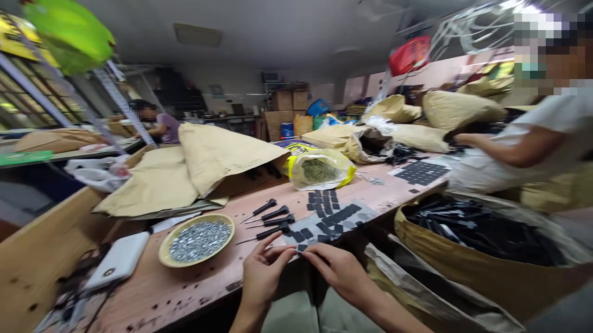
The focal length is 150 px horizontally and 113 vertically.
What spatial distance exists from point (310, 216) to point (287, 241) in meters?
0.126

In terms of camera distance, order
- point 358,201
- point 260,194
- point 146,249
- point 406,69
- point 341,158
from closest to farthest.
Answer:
point 146,249 → point 358,201 → point 260,194 → point 341,158 → point 406,69

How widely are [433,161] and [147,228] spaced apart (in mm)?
1419

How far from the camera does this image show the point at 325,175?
0.736 metres

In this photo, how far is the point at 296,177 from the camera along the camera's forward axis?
667 millimetres

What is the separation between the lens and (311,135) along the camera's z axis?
1058mm

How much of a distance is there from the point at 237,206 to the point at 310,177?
385 mm

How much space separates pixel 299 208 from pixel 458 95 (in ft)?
5.158

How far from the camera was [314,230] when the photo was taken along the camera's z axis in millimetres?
437

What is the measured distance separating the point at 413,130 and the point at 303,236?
1306mm

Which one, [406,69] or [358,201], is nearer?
[358,201]

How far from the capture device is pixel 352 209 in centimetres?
51.8

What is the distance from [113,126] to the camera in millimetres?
1664

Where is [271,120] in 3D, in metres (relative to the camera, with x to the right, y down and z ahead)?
(-0.343, -1.107, 2.724)

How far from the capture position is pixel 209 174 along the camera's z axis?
0.692 m

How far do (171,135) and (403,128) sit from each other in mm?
2352

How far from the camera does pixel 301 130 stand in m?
2.594

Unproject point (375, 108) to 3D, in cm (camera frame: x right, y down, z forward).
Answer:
(83.1, -71.7, 140.4)

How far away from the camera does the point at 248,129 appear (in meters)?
4.005

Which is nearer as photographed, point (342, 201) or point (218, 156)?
point (342, 201)

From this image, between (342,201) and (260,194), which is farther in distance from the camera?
(260,194)

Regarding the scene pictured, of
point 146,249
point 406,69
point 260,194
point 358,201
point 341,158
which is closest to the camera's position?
point 146,249

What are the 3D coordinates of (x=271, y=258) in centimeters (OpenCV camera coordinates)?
(-3.5, 24.1, 28.2)
